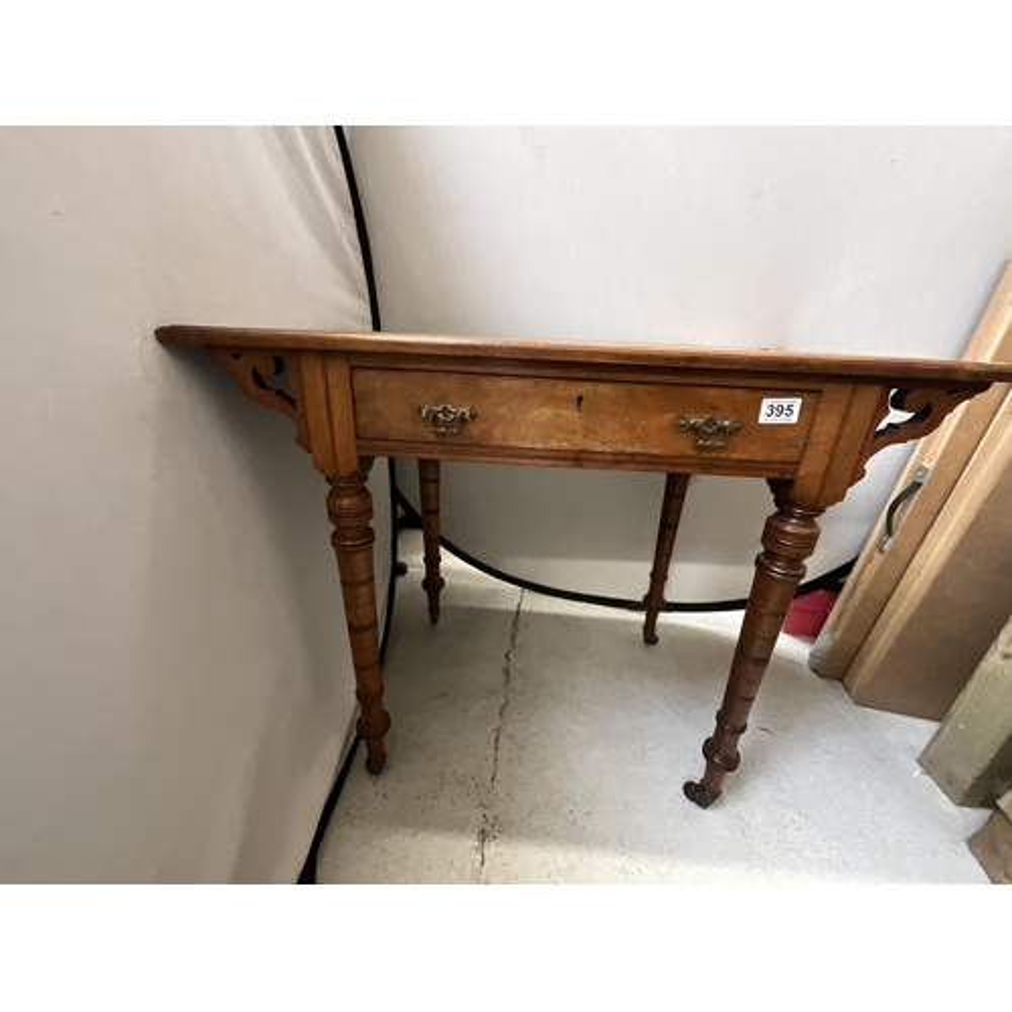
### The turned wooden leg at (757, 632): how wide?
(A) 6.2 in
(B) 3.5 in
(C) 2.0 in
(C) 2.0 in

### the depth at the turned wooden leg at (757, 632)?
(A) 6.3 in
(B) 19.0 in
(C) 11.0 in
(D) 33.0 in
(D) 33.0 in

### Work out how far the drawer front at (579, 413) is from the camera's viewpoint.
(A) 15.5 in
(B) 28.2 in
(B) 28.2 in

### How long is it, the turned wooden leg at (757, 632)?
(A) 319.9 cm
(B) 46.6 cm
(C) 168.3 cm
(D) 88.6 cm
(B) 46.6 cm

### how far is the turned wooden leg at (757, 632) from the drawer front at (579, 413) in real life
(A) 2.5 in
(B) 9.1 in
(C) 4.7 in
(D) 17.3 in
(D) 17.3 in

